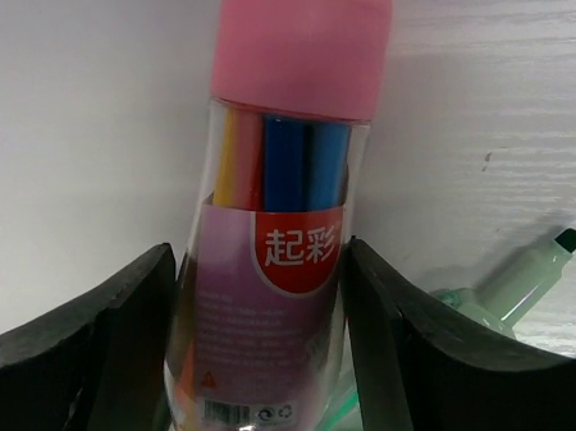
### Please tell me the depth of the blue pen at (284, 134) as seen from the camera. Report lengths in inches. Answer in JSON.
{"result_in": 4.6}

